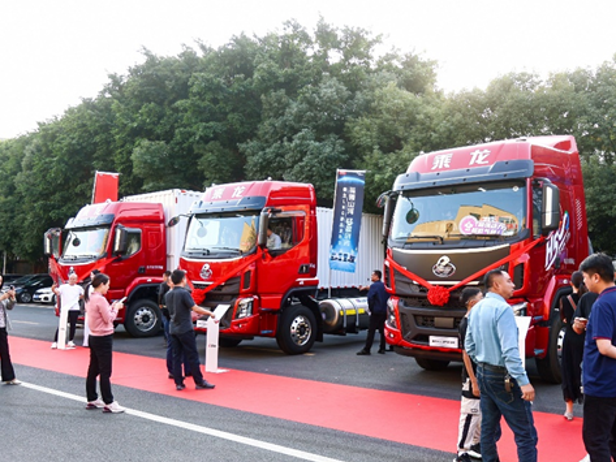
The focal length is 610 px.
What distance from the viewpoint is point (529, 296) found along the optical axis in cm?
820

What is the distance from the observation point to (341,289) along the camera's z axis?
15333 millimetres

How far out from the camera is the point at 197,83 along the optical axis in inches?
1074

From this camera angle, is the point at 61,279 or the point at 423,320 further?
the point at 61,279

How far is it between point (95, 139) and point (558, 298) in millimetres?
27178

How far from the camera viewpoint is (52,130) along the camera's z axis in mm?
33909

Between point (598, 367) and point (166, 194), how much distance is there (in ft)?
45.9

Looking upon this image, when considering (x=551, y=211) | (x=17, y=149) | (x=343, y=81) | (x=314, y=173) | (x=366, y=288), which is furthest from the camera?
(x=17, y=149)

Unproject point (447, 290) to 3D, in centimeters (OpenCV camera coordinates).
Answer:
(192, 83, 837)

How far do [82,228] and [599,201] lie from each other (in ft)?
49.2

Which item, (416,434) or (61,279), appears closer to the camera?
(416,434)

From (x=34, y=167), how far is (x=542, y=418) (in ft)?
106

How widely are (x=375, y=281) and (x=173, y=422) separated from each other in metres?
6.25

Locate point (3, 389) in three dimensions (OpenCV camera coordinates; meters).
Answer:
(-4.42, 2.31, 9.25)

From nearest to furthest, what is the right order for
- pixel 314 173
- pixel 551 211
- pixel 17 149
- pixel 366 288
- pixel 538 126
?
pixel 551 211
pixel 366 288
pixel 538 126
pixel 314 173
pixel 17 149

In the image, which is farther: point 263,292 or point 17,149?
point 17,149

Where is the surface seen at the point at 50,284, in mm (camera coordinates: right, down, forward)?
(-13289, 2758, 32706)

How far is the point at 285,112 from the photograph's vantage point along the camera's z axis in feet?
82.8

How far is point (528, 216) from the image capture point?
827 cm

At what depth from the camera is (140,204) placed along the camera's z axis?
16.2 metres

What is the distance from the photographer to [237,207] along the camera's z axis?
12.4m

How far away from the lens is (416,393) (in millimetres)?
8616

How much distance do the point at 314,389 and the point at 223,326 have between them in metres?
3.24
